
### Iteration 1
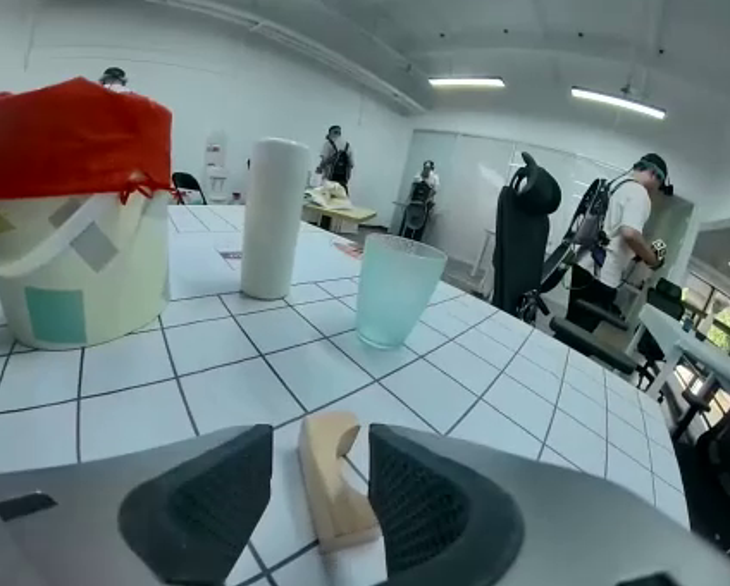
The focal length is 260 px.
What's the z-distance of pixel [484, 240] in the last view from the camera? 172.9 inches
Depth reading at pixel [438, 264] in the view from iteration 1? 8.9 inches

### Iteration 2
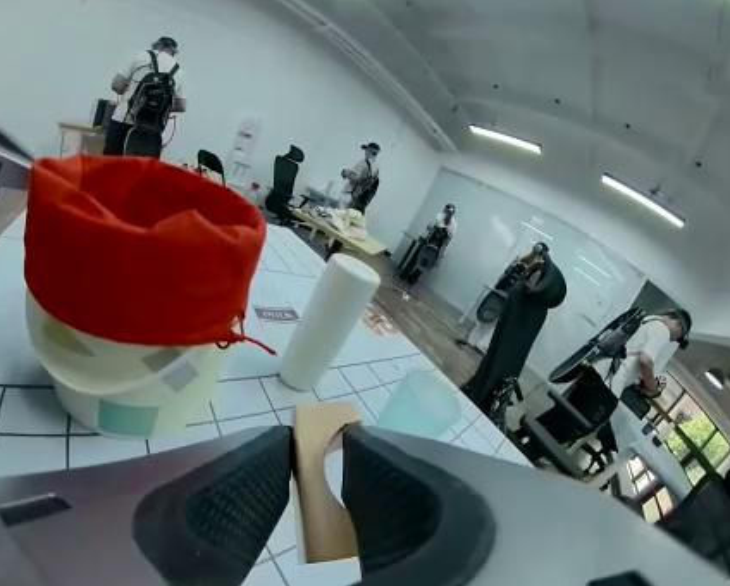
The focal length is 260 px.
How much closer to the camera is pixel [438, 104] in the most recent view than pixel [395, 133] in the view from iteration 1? 34.0 inches
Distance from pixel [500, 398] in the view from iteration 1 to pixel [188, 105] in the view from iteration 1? 157.4 inches
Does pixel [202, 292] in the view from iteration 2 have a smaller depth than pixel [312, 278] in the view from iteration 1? Yep
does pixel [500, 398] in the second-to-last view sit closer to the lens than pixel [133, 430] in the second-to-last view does Nope
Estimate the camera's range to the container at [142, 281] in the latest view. 4.0 inches
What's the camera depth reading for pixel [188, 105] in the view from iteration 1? 93.9 inches
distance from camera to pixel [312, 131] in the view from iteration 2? 136.2 inches
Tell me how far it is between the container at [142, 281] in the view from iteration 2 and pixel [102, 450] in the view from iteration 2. 6.6 inches
